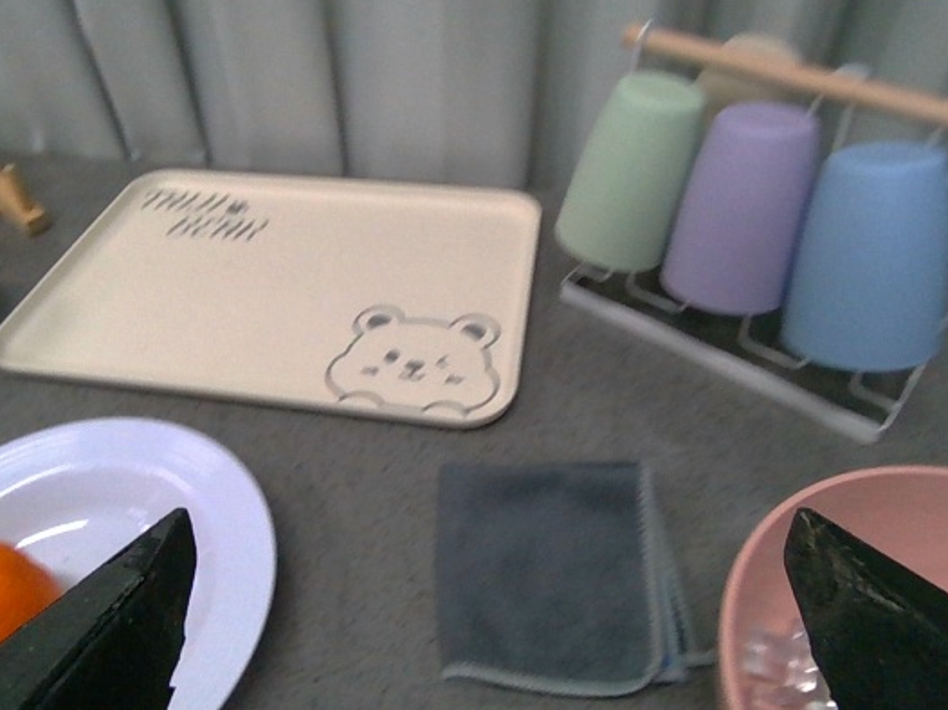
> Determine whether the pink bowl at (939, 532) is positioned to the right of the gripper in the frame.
Yes.
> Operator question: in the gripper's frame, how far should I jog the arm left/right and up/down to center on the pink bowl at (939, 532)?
8.5 inches right; 5.7 inches down.
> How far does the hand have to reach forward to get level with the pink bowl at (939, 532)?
6.1 inches.
